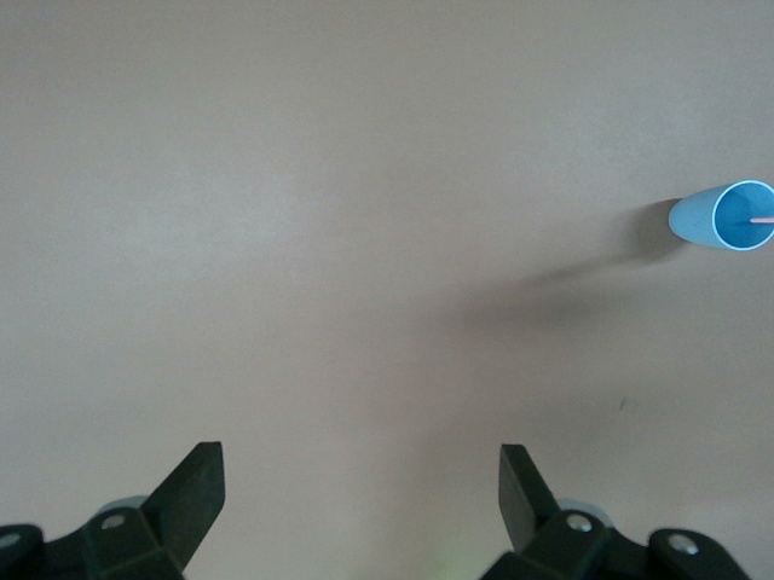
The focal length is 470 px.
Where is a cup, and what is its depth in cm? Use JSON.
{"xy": [726, 216], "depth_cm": 59.4}
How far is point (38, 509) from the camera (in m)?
0.668
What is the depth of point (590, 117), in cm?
60.6
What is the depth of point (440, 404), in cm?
65.6
